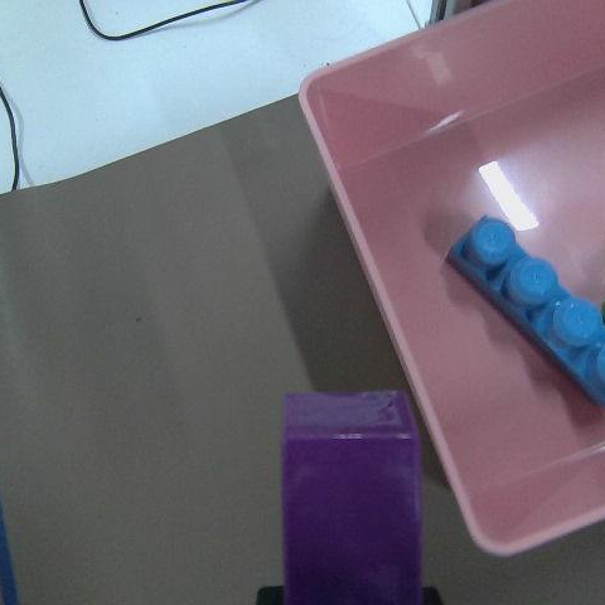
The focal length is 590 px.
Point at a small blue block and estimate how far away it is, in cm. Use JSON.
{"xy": [518, 282], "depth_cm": 33.6}
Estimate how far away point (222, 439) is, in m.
0.371
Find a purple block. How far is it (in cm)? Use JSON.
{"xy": [351, 446], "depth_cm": 11.9}
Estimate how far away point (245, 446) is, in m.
0.368
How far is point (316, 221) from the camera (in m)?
0.395
